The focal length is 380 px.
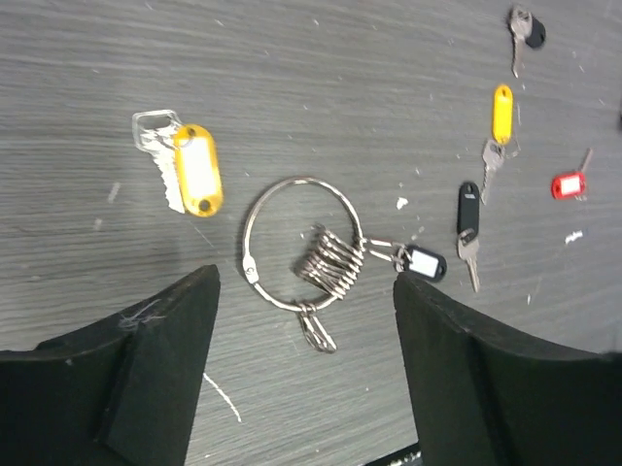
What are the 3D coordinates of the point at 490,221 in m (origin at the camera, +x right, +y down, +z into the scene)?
(0.152, -0.011, 0.323)

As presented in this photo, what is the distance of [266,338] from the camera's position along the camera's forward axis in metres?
0.232

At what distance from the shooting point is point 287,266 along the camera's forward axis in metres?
0.235

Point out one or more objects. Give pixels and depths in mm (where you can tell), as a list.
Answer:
- red-tagged key [567, 184]: 367 mm
- keyring [245, 248]
- loose black-tagged key [467, 208]: 302 mm
- black-and-white-tagged key [424, 262]: 286 mm
- yellow-tagged key [195, 171]: 200 mm

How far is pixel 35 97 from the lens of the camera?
0.169 metres

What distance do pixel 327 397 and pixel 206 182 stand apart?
162mm

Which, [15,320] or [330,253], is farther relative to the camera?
[330,253]

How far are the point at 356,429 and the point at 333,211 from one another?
0.158m

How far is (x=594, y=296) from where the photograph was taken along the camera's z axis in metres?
0.417

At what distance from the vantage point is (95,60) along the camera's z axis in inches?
7.04

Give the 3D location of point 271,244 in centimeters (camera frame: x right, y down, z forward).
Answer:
(-2.4, 0.6, 22.9)

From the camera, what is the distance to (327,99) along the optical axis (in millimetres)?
239

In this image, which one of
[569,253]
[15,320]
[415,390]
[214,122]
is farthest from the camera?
[569,253]

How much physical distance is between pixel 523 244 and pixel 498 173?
0.075 metres

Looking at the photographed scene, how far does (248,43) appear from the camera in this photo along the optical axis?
0.213 meters

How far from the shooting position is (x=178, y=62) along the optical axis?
0.196m

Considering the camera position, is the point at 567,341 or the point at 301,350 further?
the point at 567,341

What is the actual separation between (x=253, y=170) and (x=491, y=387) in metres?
0.176
